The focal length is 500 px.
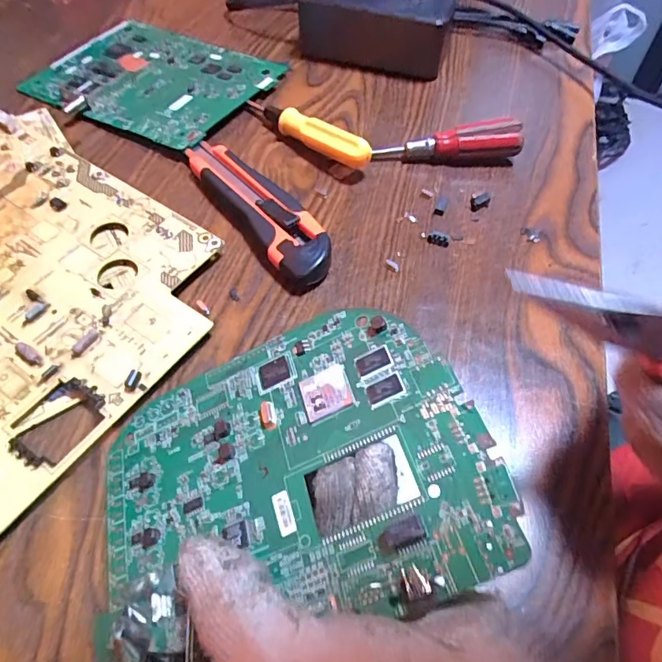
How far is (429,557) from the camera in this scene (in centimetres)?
15.7

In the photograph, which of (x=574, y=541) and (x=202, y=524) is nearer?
(x=202, y=524)

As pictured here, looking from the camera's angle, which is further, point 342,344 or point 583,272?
point 583,272

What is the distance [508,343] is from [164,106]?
32.2 centimetres

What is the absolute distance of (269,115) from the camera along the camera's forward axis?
1.296 ft

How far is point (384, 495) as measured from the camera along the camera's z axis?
0.173m

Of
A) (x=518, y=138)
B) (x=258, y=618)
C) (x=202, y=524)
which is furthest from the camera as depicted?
(x=518, y=138)

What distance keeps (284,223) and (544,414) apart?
18.6 centimetres

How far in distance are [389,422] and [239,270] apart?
169 millimetres

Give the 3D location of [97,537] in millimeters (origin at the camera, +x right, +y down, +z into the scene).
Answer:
(-106, 93, 225)

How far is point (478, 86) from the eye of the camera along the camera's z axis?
1.419 ft

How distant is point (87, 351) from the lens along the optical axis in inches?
10.54

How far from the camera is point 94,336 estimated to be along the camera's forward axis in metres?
0.271

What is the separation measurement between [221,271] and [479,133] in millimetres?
211

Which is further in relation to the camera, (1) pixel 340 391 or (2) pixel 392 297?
(2) pixel 392 297

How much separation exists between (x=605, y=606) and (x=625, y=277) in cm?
129.2

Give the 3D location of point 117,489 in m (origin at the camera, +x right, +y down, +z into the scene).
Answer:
(-0.093, 0.069, 0.216)

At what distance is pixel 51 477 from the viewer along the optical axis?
23.1 cm

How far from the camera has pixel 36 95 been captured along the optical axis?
41.3 centimetres

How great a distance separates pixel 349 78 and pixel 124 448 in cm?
36.0

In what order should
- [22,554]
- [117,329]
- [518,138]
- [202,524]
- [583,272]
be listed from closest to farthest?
1. [202,524]
2. [22,554]
3. [117,329]
4. [583,272]
5. [518,138]

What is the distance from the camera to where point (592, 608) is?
21.2 cm

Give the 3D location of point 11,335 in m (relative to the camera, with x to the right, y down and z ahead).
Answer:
(-0.175, 0.002, 0.273)
